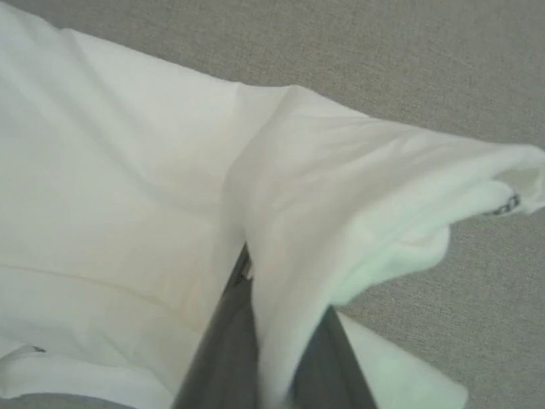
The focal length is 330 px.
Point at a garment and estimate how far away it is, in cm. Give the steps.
Position in the image: (66, 172)
Edges: (122, 402), (219, 80)
Size in the image = √((219 − 122)² + (402 − 80)²) = 336 px
Real size ≈ 18.9 cm
Depth = focal length × real size ÷ size in the image = 330 × 18.9 ÷ 336 = 18.6 cm
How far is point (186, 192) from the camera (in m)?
0.185
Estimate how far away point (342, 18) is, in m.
0.226
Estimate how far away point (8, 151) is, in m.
0.170
